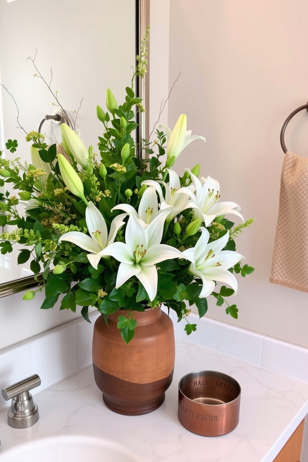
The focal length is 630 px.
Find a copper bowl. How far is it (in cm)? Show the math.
Position in the image: (208, 403)
Opposite edges: (195, 371), (222, 434)
Size in the image = sqrt((222 - 195)**2 + (434 - 371)**2) = 69 px
Physical size ~ 15.0 cm
Distance = focal length * physical size / size in the image = 630 * 15.0 / 69 = 137.0 cm
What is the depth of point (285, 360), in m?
1.65
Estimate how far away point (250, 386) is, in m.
1.58
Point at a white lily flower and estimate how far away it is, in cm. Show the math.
Position in the image: (141, 253)
Opposite edges: (149, 299), (158, 215)
Size in the image = sqrt((158 - 149)**2 + (299 - 215)**2) = 84 px
Physical size ~ 16.3 cm
Distance = focal length * physical size / size in the image = 630 * 16.3 / 84 = 122.2 cm
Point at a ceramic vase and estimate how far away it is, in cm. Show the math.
Position in the image: (134, 361)
Opposite edges: (126, 414), (141, 312)
Size in the image = sqrt((141 - 126)**2 + (414 - 312)**2) = 103 px
Physical size ~ 22.4 cm
Distance = focal length * physical size / size in the image = 630 * 22.4 / 103 = 137.0 cm
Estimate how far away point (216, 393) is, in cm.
146.4
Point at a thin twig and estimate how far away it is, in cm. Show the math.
Position in the image: (45, 82)
Opposite edges: (35, 49), (68, 119)
Size in the image = sqrt((68 - 35)**2 + (119 - 49)**2) = 77 px
Physical size ~ 17.7 cm
Distance = focal length * physical size / size in the image = 630 * 17.7 / 77 = 144.8 cm
